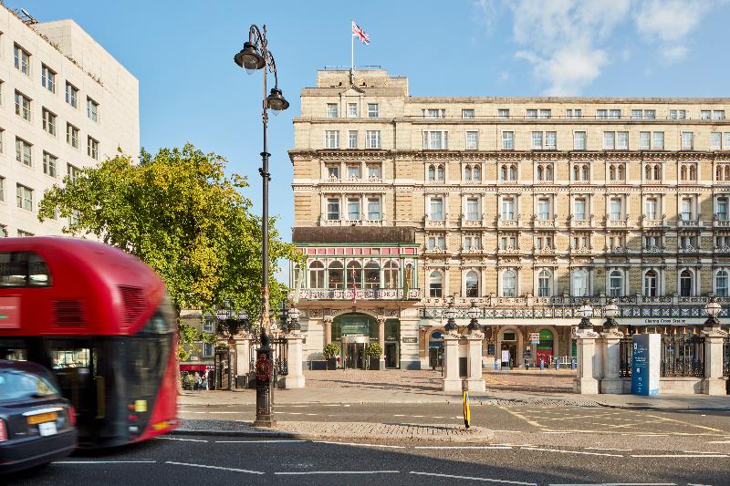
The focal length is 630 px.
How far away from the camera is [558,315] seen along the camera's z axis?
54281mm

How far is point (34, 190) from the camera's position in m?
44.4

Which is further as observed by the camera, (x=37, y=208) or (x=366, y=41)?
(x=366, y=41)

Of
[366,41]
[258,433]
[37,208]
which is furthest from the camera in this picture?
[366,41]

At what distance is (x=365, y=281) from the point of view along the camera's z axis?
175ft

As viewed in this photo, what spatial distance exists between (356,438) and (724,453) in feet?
27.5

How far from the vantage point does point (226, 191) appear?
31266mm

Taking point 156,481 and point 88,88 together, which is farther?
point 88,88

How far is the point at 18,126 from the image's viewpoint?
42.7m

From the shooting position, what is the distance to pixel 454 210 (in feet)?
186

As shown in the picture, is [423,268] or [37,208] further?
[423,268]

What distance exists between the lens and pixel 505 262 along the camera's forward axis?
5641 cm

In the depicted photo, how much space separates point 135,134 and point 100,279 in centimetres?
5586

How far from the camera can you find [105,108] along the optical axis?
5603 centimetres

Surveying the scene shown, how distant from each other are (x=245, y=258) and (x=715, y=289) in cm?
4481

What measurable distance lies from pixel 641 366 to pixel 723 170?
38.0 m

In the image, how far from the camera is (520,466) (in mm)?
12398

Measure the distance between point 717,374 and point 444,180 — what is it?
104ft

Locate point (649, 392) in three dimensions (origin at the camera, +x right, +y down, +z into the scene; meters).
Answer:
(12.41, 6.53, 27.44)

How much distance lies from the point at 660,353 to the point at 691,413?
6285 millimetres

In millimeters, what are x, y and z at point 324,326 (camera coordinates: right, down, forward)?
(-3402, 7034, 52656)

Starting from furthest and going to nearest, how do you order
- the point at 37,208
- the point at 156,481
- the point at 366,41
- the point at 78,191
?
1. the point at 366,41
2. the point at 37,208
3. the point at 78,191
4. the point at 156,481

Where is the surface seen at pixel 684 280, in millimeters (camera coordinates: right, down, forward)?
(28880, 3378, 56750)
